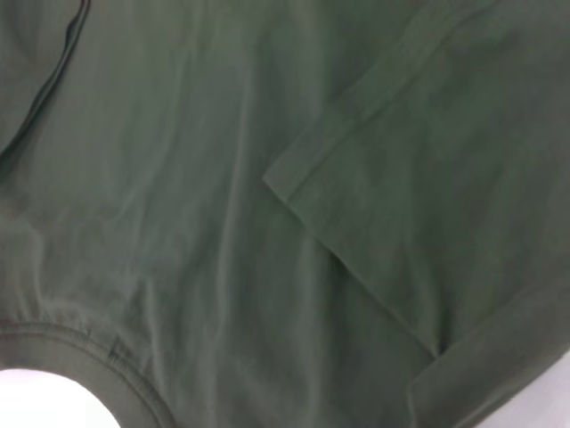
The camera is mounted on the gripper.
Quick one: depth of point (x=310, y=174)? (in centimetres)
It's about 25.6 cm away.
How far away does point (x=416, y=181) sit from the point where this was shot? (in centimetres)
Its depth is about 23.2 cm.
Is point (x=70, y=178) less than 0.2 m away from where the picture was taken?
No.
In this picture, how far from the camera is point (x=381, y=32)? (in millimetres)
It's about 253 mm away.
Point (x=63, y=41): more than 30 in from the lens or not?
No.
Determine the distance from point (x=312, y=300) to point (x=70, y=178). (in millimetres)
My estimate is 185 mm.
